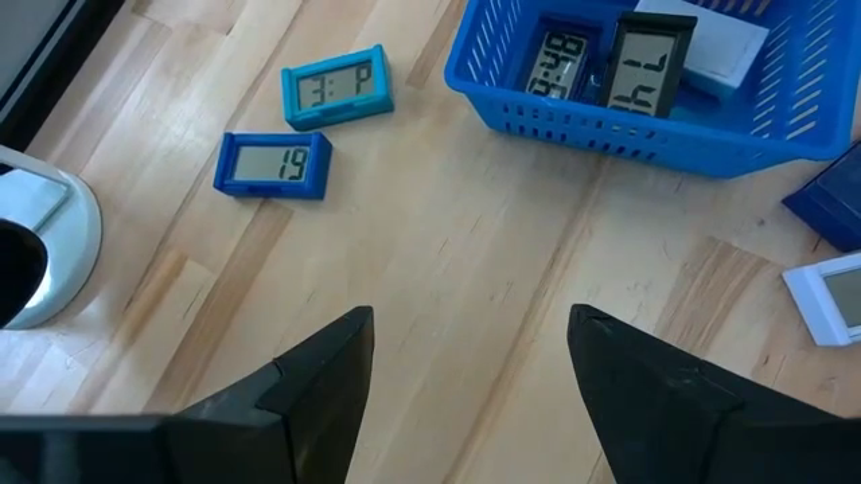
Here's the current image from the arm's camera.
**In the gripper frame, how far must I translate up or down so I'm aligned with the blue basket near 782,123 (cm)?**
Around 4.2 cm up, I think.

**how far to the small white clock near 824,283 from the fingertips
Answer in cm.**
17.2 cm, roughly.

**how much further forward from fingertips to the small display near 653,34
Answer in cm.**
Around 13.1 cm forward.

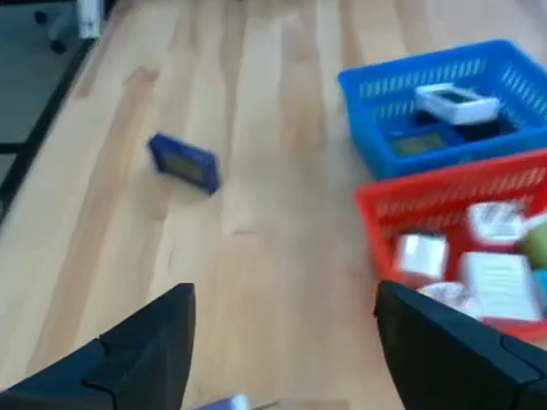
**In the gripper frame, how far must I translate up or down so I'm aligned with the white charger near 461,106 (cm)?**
Around 3.4 cm up, I think.

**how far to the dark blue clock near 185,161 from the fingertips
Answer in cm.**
25.8 cm, roughly.

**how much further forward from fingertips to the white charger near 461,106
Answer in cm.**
Around 23.7 cm forward.

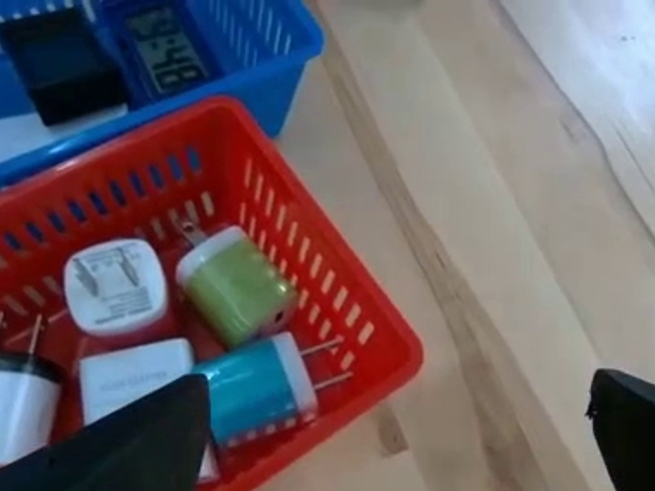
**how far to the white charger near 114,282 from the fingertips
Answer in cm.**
11.8 cm, roughly.

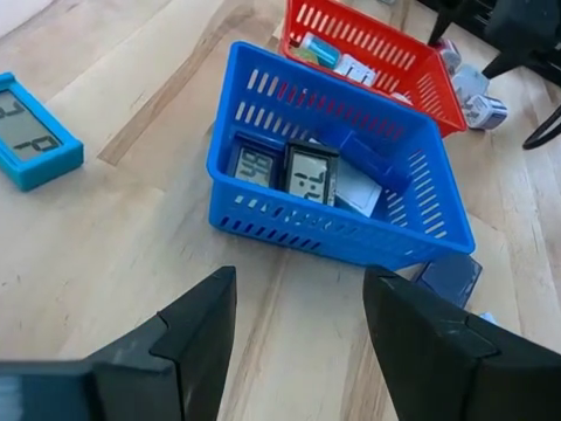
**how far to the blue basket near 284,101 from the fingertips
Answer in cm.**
17.7 cm, roughly.

